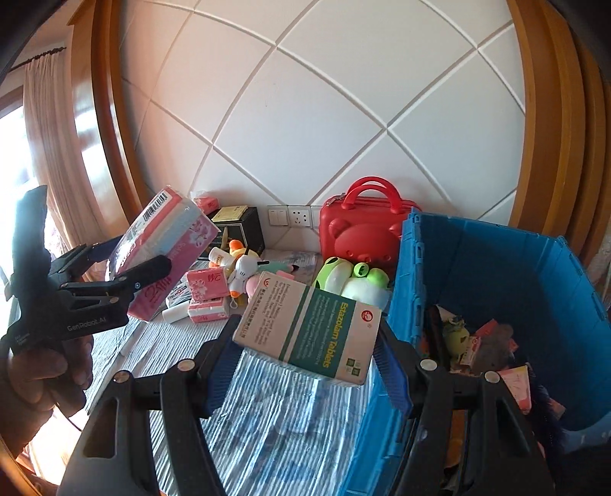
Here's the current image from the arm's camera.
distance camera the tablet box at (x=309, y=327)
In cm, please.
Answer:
9.4 cm
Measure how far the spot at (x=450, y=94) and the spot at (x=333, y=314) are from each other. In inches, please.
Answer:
27.9 in
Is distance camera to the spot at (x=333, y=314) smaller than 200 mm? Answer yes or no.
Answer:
yes
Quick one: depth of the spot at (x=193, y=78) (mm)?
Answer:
586 mm
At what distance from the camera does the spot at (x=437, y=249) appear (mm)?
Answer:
443 mm
